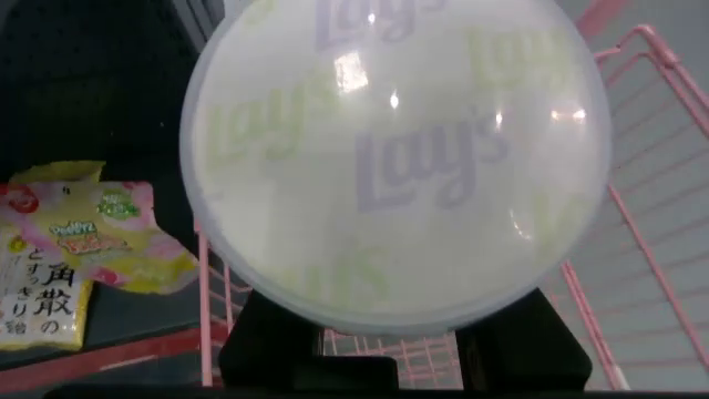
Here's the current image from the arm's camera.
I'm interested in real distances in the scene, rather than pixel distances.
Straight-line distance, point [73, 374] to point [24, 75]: thirty-nine centimetres.
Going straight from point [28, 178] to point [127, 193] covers thirty-five centimetres.
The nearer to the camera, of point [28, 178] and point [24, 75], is point [24, 75].
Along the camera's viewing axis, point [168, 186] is fifty-seven centimetres out.
